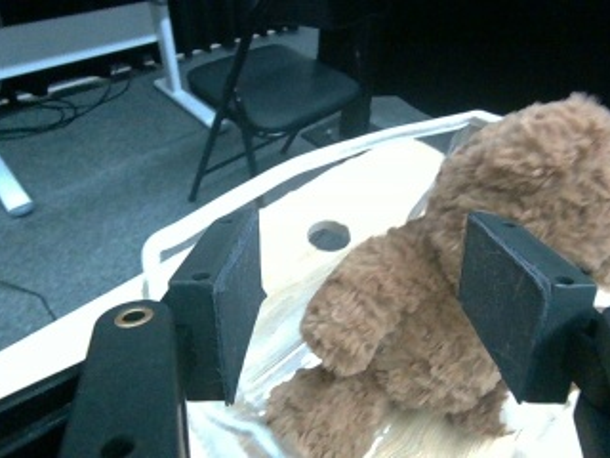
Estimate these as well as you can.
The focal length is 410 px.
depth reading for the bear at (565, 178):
18.4 centimeters.
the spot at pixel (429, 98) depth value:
156.0 centimeters.
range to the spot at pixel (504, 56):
127.2 centimeters.
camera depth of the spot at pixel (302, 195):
52.4 centimeters.
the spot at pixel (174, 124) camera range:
168.1 centimeters.
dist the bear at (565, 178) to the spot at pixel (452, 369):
13.8 centimeters.
